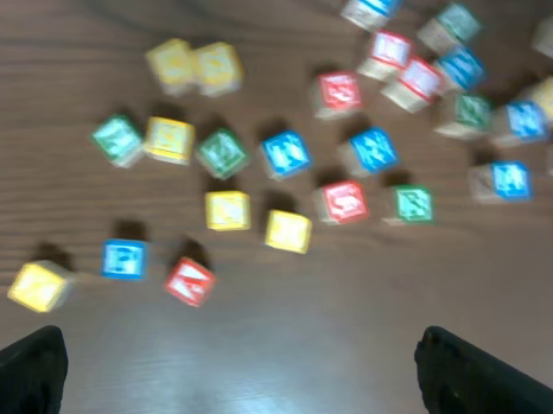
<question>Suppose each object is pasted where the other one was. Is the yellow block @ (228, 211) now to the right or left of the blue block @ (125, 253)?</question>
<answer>left</answer>
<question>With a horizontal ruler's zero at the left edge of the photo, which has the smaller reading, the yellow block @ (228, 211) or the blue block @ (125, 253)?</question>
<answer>the blue block</answer>
